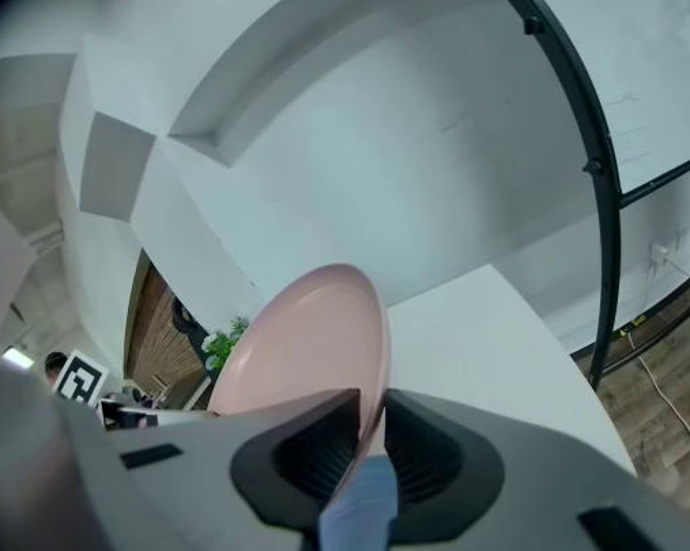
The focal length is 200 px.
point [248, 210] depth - 643mm
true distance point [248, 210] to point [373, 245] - 417mm
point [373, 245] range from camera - 587mm
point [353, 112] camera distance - 453mm
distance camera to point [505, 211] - 438mm
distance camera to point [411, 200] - 506mm
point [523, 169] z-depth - 380mm
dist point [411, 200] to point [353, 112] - 273mm
